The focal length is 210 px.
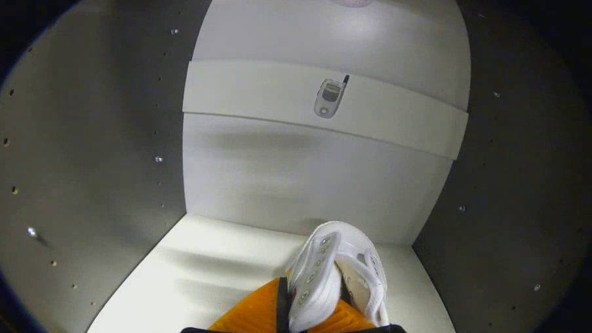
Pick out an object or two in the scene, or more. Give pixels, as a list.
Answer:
- shoe cabinet (84,158)

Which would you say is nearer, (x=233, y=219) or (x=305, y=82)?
(x=305, y=82)

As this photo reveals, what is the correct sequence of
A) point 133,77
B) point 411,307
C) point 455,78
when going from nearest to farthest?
point 133,77 → point 411,307 → point 455,78

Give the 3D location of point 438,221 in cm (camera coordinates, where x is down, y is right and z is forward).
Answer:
(7.8, 18.9, 22.9)

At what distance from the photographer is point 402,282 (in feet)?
0.636

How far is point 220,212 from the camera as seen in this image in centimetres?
26.7

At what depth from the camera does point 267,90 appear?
212mm

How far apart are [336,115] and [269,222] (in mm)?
172

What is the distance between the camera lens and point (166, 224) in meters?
0.221

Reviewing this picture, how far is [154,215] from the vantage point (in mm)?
195

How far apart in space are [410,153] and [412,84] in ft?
0.304

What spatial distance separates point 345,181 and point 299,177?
53 mm

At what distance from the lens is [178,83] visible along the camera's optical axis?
0.644 ft

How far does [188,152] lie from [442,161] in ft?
1.037

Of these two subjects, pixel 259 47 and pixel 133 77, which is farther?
pixel 259 47

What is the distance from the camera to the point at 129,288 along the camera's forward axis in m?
0.122

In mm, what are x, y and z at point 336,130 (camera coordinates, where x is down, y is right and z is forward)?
(-45, 43, 224)

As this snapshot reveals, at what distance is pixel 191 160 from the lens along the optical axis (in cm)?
24.3
